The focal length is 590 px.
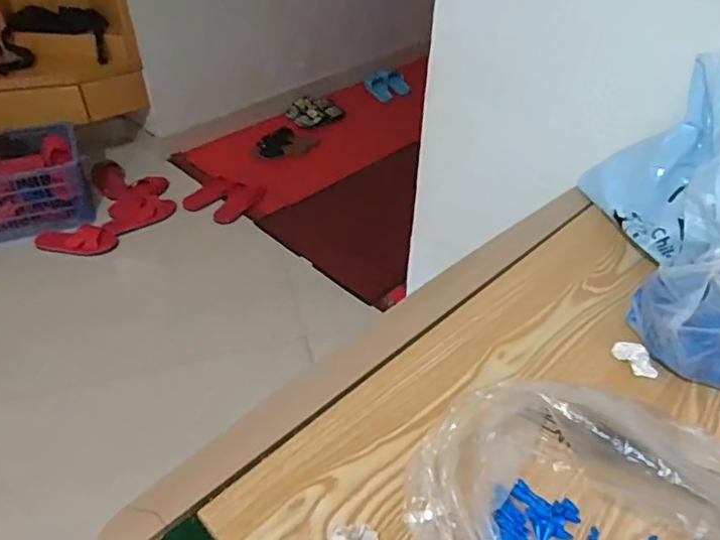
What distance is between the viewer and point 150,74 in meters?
2.630

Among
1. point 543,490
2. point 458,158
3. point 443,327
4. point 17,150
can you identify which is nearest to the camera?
point 543,490

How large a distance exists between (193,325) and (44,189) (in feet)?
2.343

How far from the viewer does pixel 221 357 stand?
91.30 inches

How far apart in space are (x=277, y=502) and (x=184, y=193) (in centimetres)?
204.5

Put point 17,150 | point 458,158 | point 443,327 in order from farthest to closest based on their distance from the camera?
point 17,150 > point 458,158 > point 443,327

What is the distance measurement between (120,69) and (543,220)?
2.231m

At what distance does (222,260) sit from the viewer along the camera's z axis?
2.282m

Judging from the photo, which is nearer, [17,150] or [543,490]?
[543,490]

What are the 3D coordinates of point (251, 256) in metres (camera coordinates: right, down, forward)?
(-0.411, -0.052, 2.263)

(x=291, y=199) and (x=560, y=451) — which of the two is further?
(x=291, y=199)

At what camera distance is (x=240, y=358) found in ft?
7.559

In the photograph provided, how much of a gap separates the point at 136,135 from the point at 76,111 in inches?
11.38

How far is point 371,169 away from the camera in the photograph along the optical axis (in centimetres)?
266.6

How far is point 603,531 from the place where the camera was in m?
0.513

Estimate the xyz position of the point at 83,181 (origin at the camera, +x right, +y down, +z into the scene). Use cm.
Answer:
(-103.1, -32.9, 225.8)

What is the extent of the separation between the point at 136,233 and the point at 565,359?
1.922 meters

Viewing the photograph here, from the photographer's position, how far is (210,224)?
7.603 ft

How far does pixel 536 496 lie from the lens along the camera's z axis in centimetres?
52.9

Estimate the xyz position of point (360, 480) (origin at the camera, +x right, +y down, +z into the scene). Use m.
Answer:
(0.000, 0.195, 0.549)

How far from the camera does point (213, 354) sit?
2323mm

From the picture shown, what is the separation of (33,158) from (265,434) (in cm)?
205.5

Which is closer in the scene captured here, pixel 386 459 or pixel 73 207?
pixel 386 459
